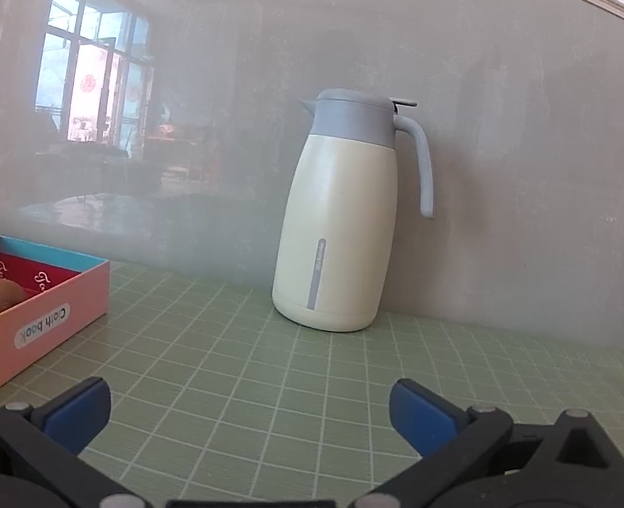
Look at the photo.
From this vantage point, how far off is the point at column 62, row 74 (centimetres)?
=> about 57.5 centimetres
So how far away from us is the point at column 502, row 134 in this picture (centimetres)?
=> about 53.9 centimetres
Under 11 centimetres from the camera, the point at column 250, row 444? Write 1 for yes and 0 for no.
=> 0
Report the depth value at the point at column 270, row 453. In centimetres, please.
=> about 25.9 centimetres
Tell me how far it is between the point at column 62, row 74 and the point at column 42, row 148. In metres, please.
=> about 0.127 metres
